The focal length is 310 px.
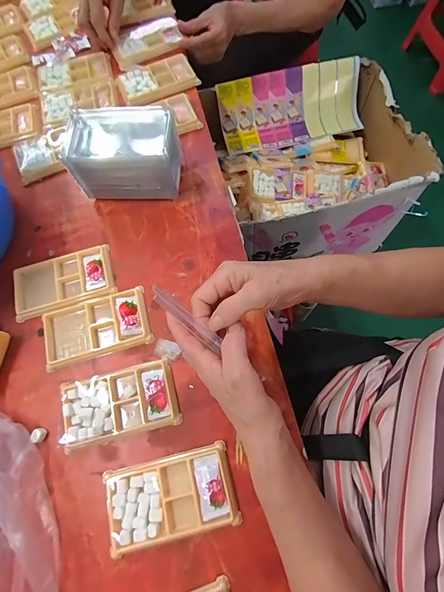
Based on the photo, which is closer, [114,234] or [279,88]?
[114,234]

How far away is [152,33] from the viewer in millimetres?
581

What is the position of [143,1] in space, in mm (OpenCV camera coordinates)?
(-160, -602, 632)

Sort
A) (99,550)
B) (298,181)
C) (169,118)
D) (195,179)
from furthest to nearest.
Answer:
(298,181)
(195,179)
(169,118)
(99,550)

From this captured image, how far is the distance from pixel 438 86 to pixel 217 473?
6.007 ft

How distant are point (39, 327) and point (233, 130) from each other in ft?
2.08

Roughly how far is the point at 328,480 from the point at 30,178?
1.971ft

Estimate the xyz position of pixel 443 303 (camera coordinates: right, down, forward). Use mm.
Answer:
(241, 9, 336)

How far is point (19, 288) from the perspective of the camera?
1.424 feet

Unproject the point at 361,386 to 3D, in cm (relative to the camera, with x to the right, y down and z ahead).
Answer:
(15.8, 10.2, 34.9)

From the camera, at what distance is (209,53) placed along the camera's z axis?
0.60m

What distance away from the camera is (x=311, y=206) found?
670mm

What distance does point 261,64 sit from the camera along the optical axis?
95.4cm

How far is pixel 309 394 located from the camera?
42.9 cm

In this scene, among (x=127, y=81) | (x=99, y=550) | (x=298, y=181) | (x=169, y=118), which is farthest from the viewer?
(x=298, y=181)

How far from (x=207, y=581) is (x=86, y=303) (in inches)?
13.40

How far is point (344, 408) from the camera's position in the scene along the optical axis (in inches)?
13.75

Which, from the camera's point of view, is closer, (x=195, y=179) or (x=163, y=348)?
(x=163, y=348)

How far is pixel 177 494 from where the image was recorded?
0.34 meters

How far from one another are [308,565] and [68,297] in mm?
392

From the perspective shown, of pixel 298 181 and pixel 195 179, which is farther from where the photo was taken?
pixel 298 181

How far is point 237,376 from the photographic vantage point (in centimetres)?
26.0

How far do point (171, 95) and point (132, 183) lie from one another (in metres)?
0.22
